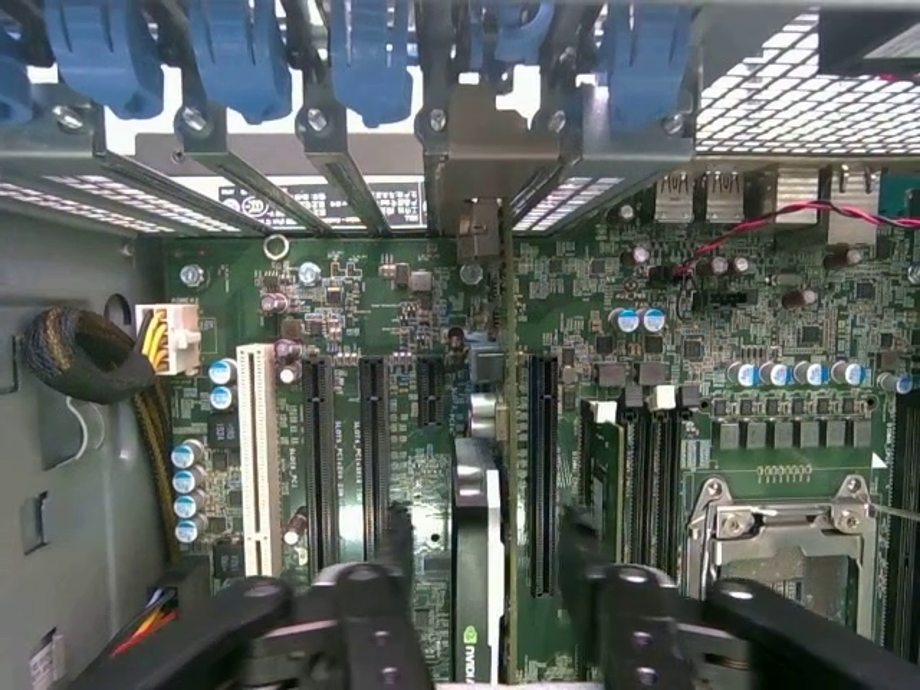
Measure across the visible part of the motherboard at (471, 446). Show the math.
True span ≈ 27.2 cm
Edges: (174, 460), (898, 427)
Span in pixels = √((898 − 174)² + (460 − 427)²) = 725 px
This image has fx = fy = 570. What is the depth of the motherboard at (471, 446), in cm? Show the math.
Depth = focal length × true span / span in pixels = 570 × 27.2 / 725 = 21.4 cm
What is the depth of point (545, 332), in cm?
20.9
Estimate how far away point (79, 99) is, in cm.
9.2
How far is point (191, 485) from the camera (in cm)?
19.9
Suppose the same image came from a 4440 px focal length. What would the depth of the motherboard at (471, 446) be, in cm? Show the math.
Depth = focal length × true span / span in pixels = 4440 × 27.2 / 725 = 166.6 cm
